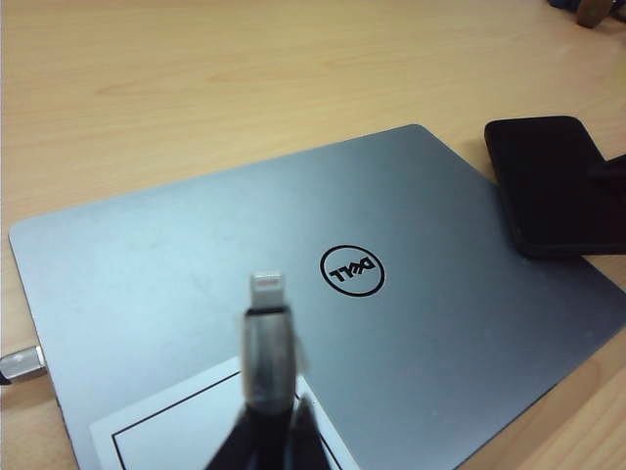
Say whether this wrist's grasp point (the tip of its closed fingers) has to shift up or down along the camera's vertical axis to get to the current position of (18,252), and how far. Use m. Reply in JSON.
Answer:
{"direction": "up", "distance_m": 0.029}

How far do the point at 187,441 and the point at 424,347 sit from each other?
0.13 meters

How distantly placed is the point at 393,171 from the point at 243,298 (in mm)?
168

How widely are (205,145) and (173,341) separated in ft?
0.64

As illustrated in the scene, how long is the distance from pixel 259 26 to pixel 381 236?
37.8 centimetres

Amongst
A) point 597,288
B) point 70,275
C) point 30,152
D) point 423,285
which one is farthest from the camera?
point 30,152

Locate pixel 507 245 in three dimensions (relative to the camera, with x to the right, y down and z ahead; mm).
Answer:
(130, 6, 313)

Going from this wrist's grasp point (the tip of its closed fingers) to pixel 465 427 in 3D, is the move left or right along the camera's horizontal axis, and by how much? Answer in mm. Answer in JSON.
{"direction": "right", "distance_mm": 79}

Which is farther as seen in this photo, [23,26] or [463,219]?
[23,26]

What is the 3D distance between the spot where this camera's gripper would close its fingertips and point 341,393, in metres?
0.13

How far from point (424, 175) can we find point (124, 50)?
32.7cm

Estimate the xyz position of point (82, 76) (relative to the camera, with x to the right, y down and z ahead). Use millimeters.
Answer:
(-216, -144, 403)

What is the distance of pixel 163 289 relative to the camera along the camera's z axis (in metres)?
0.24

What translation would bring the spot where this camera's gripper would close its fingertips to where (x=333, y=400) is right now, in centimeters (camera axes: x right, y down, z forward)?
(1.5, 4.0, 11.7)

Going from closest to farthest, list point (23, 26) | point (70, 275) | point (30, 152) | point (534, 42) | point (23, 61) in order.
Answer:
point (70, 275), point (30, 152), point (23, 61), point (23, 26), point (534, 42)

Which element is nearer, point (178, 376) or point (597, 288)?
point (178, 376)

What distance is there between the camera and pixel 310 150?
0.35 meters

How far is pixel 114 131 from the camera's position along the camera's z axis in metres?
0.36

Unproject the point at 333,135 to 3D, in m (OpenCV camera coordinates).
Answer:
(0.011, -0.093, 0.409)

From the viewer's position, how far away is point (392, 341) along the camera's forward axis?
0.24 m

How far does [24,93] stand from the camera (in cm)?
37.1

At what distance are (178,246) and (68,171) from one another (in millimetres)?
123

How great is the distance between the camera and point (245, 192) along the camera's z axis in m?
0.30

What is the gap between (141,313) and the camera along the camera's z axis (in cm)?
22.5

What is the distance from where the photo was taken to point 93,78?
1.328 ft

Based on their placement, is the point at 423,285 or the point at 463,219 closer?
the point at 423,285

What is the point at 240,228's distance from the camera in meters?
0.28
